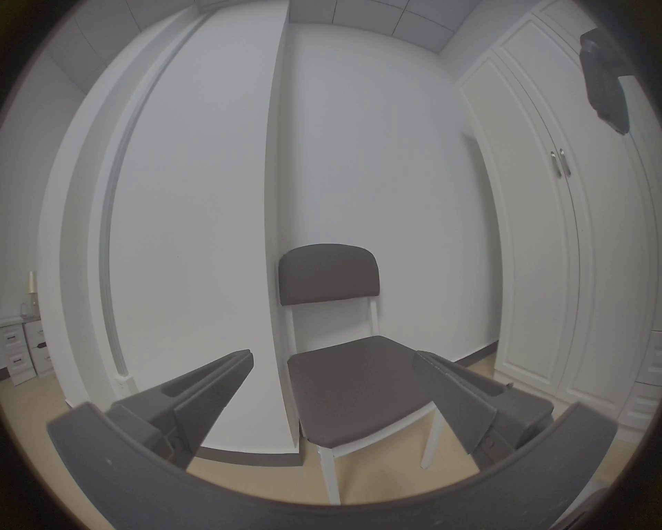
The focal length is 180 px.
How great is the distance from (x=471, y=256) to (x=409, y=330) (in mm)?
585

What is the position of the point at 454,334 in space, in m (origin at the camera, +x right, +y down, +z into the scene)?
(0.706, 0.393, 0.866)

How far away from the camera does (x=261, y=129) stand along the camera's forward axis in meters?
0.43

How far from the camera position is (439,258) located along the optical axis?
85.1cm

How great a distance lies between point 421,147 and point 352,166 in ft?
1.60

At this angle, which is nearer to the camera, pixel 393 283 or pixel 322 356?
pixel 322 356

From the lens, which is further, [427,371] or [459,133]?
[459,133]

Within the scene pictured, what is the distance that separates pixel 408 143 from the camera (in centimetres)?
84.1

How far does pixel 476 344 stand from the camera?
35.56 inches

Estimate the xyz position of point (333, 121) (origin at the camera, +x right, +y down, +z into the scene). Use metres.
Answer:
(0.010, -0.750, 0.768)

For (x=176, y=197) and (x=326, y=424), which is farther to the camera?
(x=176, y=197)

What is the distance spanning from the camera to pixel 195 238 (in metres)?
0.40

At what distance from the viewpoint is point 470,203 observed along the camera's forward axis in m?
0.91

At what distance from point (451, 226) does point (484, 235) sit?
325mm

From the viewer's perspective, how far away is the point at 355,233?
30.60 inches

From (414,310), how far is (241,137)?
0.99 metres

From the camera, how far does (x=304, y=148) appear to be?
29.21 inches

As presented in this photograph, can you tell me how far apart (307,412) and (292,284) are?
0.38 metres

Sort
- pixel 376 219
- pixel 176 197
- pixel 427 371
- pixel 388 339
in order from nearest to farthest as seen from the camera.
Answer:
1. pixel 427 371
2. pixel 176 197
3. pixel 388 339
4. pixel 376 219

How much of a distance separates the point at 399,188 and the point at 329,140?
421mm

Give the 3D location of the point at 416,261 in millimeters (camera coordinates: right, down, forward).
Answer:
(414, -26, 826)

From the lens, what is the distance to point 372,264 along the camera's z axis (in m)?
0.69

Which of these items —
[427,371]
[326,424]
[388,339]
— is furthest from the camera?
[388,339]
